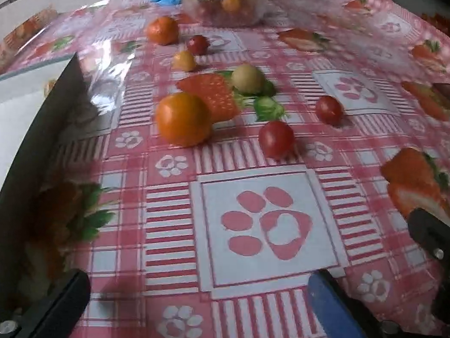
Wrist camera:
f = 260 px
Hauling the orange fruit at pixel 182,115 over to the red tomato at pixel 277,138, which side of the orange fruit at pixel 182,115 is the trailing side, left or right?
Answer:
left
For someone facing the camera, would it be right to tell them the orange fruit at pixel 182,115 is on their right compared to the red tomato at pixel 277,138?
Answer:
yes
